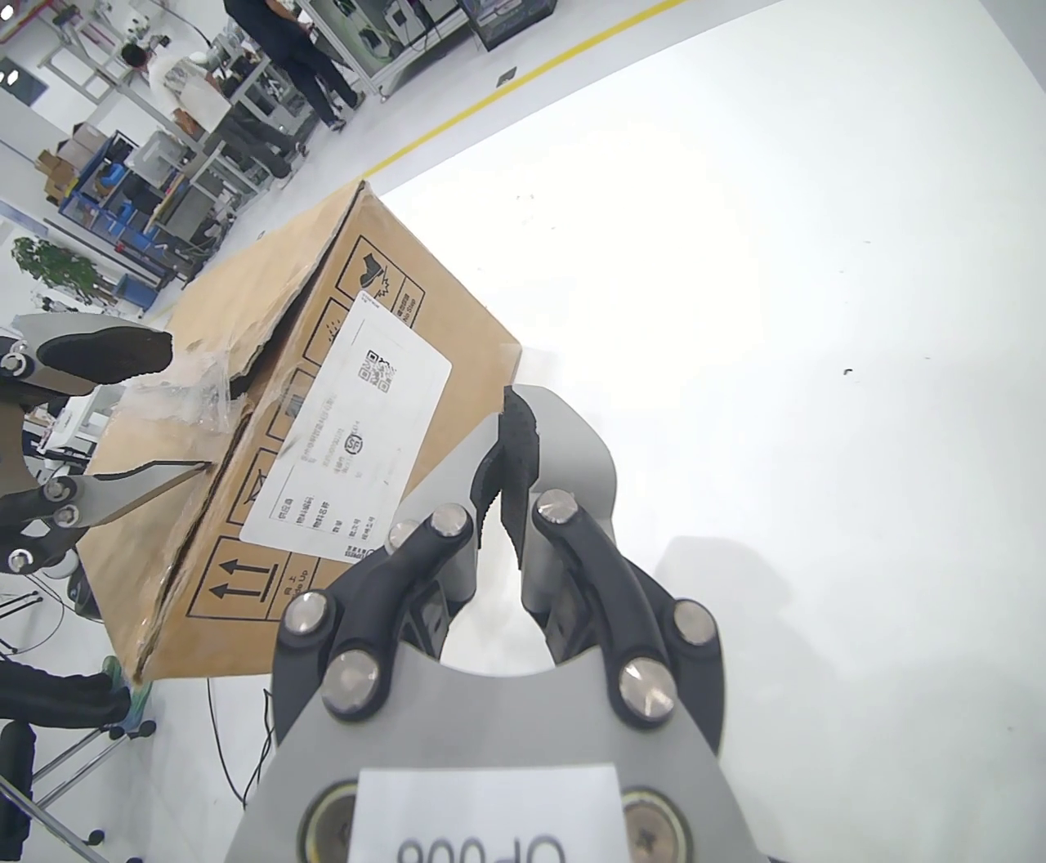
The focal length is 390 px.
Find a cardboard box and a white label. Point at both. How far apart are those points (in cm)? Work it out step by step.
Cardboard box: pixel (190, 601), depth ≈ 14.7 cm
White label: pixel (328, 498), depth ≈ 19.1 cm
Offset in the image plane ≈ 4.8 cm
Depth offset = 19.1 - 14.7 = 4.4 cm
Distance = sqrt(offset in the image plane^2 + depth offset^2) = sqrt(4.8^2 + 4.4^2) = 6.5 cm
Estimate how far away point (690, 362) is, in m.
0.234
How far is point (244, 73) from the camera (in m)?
3.754
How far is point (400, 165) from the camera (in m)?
2.342
